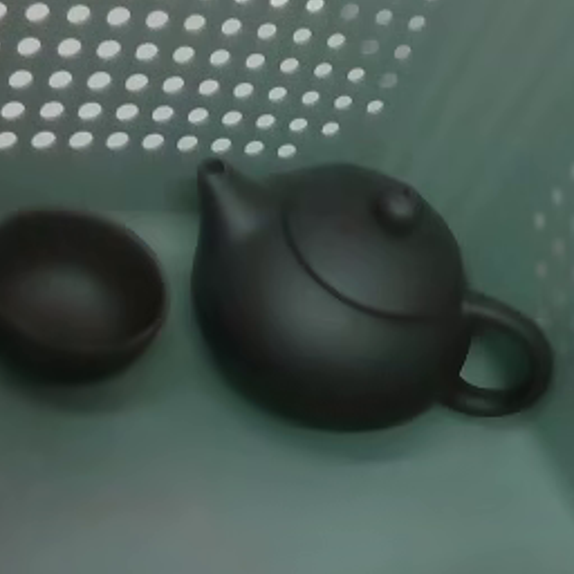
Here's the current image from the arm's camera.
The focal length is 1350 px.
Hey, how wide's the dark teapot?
86 mm
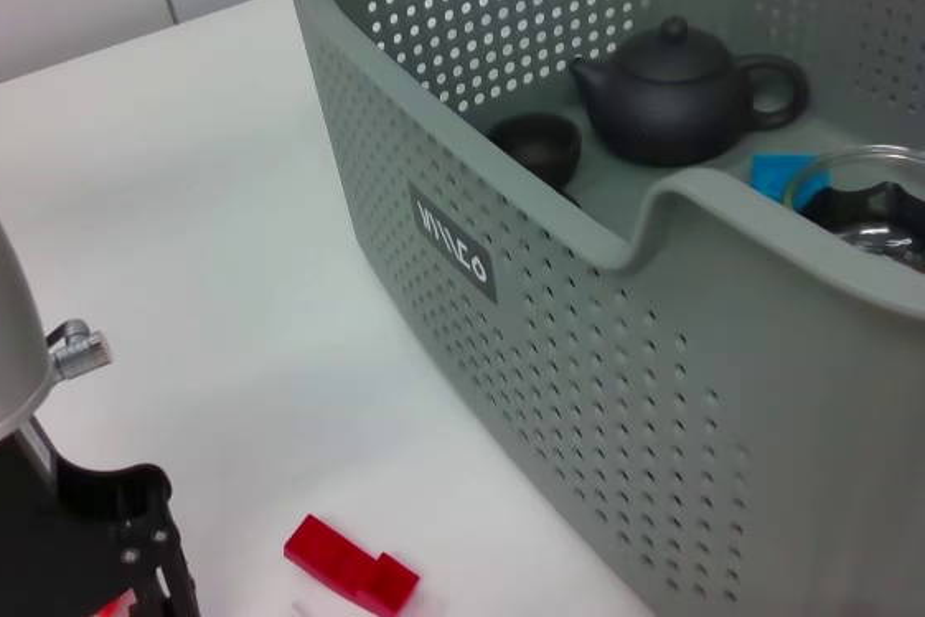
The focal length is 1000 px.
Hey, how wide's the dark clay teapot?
91 mm
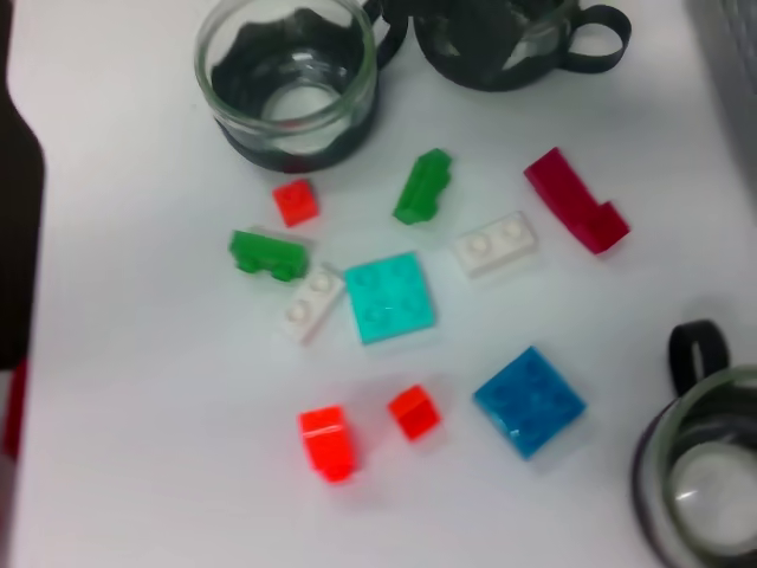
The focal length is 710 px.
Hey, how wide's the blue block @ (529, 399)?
32 mm
